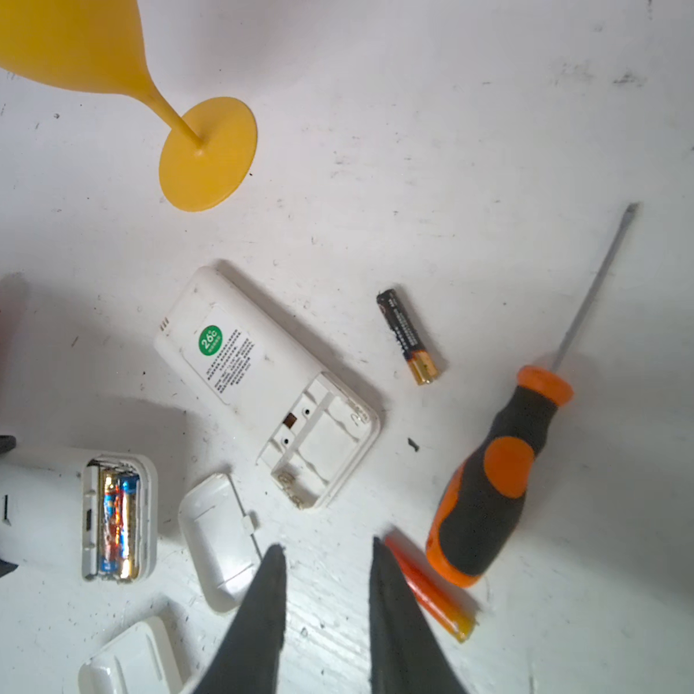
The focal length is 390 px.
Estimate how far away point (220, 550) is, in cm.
19.3
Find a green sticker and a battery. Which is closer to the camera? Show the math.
Green sticker: at (211, 333), depth ~ 19.9 cm
Battery: at (424, 372), depth ~ 16.7 cm
Comparison: 16.7 < 19.9
Answer: battery
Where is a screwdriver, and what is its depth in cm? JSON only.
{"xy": [486, 493], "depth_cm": 13.7}
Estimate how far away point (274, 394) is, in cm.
17.8
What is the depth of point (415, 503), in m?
0.166
